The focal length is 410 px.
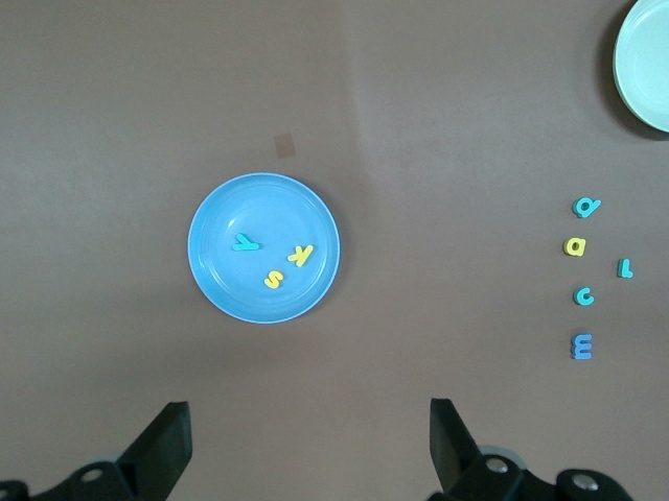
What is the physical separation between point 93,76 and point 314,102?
0.29 meters

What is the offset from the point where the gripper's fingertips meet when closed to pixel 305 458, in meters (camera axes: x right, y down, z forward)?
(-0.037, 0.236, 0.424)

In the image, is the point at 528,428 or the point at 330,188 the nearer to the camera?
the point at 330,188

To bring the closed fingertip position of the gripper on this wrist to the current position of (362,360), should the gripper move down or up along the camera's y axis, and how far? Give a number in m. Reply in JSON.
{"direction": "down", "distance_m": 0.087}

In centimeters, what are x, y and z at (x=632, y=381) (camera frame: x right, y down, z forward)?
(42.6, 18.3, 58.0)

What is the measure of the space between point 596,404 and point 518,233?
28.0cm

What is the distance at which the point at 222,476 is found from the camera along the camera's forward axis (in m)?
0.59

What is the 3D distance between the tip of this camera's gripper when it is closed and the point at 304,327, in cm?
40.4

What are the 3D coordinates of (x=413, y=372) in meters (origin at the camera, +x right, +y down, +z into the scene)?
(0.107, 0.166, 0.574)

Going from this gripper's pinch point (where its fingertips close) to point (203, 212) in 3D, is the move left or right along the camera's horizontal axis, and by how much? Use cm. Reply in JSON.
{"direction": "left", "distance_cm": 16.4}

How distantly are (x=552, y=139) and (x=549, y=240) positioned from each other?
136 mm

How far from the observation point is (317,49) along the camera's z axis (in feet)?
1.71

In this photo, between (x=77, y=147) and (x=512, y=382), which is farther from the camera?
(x=512, y=382)

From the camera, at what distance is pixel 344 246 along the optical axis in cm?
55.2

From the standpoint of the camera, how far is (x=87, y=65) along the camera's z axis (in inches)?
20.49

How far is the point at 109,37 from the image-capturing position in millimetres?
517

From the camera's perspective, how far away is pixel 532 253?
556mm

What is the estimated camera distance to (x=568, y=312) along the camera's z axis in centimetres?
56.6

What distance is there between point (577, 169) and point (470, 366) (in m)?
0.31

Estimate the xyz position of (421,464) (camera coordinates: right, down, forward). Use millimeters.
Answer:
(123, 309, 591)

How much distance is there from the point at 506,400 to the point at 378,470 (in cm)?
21.2

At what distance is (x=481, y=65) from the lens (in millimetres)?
526

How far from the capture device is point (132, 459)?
11.4cm

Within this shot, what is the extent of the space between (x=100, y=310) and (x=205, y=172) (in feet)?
0.80

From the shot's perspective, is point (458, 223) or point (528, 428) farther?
point (528, 428)
